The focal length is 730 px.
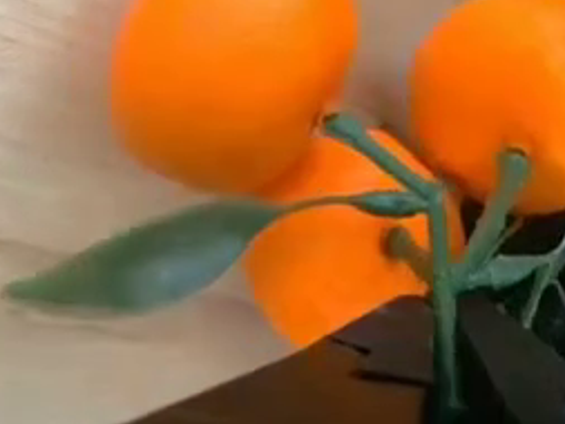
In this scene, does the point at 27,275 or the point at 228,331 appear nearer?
the point at 27,275

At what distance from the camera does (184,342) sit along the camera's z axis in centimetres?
14.4

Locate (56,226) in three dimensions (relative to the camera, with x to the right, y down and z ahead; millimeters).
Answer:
(-38, 2, 128)

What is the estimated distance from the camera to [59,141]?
126 mm

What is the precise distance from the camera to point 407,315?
0.090 metres

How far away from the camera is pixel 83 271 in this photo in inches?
5.06

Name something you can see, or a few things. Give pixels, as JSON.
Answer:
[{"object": "orange tomatoes", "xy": [315, 135]}]

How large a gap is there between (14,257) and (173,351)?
0.115 feet

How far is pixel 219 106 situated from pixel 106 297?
42mm

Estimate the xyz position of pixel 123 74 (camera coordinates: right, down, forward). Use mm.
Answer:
(-24, -21, 115)

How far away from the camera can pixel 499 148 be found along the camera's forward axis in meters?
0.124

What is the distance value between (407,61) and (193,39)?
0.068 m

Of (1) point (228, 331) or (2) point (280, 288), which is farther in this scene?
(1) point (228, 331)

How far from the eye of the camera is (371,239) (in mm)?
118

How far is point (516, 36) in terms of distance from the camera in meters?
0.121

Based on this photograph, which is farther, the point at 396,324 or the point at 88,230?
the point at 88,230

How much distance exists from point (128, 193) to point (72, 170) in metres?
0.011

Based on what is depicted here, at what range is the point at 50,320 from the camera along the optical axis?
13.0 centimetres
